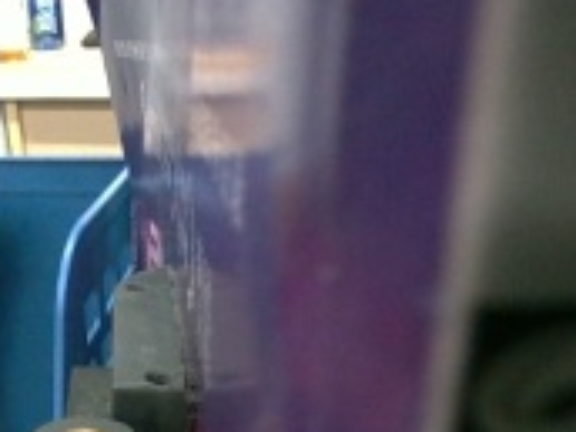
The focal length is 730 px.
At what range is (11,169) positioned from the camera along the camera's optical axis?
246 millimetres

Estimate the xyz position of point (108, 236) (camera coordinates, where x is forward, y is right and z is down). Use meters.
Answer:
(0.205, -0.052, 0.006)

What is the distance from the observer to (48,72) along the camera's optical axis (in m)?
1.338

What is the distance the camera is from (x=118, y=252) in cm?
21.8

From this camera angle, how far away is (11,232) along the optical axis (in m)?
0.253

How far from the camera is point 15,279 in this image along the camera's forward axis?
25.8cm

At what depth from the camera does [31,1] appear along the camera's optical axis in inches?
55.68

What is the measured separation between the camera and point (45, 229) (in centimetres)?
25.2

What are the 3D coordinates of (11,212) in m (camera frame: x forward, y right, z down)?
(0.250, -0.099, -0.002)

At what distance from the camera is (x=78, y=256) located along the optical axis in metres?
0.178

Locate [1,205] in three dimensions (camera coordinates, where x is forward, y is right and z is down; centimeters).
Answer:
(25.0, -10.3, -0.4)

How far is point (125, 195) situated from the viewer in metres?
0.217
